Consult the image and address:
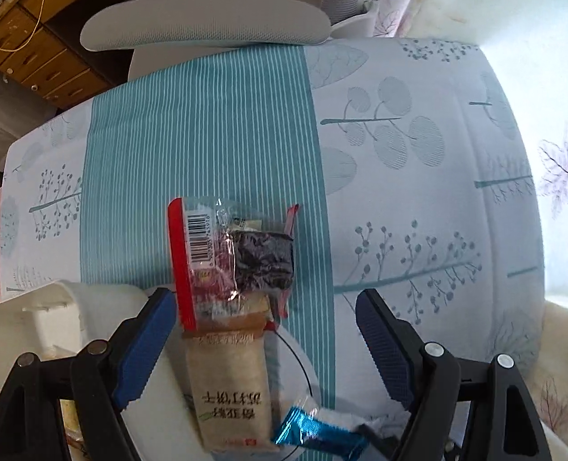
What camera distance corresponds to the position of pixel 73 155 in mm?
226

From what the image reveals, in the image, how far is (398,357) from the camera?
76mm

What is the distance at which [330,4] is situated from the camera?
23.9cm

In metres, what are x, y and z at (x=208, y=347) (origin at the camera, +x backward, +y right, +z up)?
(-0.182, -0.053, -0.086)

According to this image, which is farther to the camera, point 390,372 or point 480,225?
point 480,225

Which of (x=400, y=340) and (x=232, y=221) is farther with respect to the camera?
(x=232, y=221)

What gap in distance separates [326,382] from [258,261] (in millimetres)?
111

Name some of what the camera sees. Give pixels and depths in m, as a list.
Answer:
- beige cracker packet (230, 386): 0.179 m
- white bin (40, 310): 0.210 m

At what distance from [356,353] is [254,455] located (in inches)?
5.36

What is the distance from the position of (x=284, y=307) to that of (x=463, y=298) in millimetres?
146

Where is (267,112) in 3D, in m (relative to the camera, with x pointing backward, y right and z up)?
(-0.209, -0.012, 0.096)

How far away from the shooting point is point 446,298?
187 mm

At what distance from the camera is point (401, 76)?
0.664 feet

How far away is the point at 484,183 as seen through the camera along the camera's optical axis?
0.19 metres

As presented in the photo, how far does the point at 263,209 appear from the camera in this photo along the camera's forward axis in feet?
0.67

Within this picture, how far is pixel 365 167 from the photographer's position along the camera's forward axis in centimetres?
20.0

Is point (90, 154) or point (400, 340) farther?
point (90, 154)

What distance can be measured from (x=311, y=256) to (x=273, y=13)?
0.21 metres
